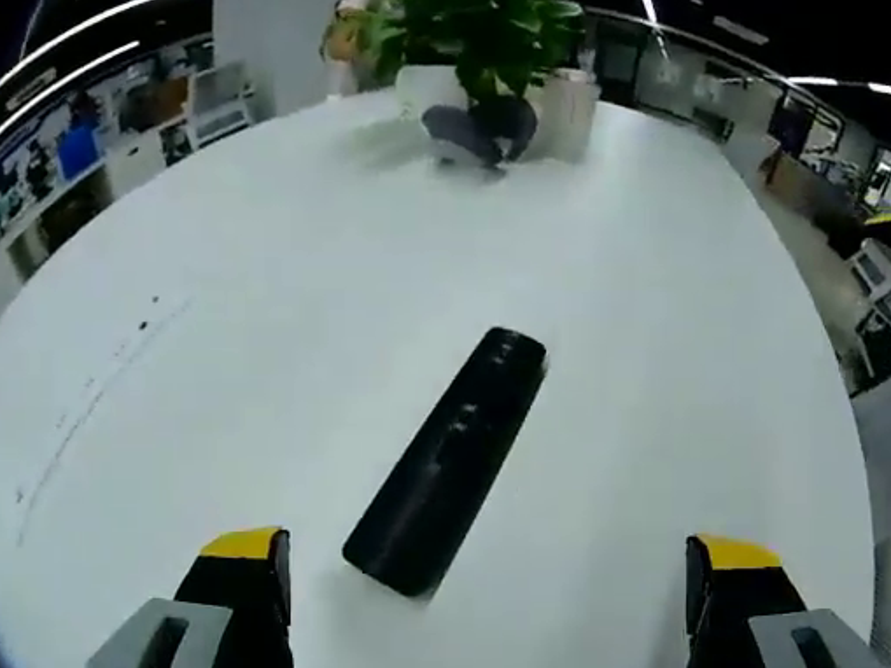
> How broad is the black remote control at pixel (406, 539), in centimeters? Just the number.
4.1
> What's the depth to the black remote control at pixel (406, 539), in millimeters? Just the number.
132
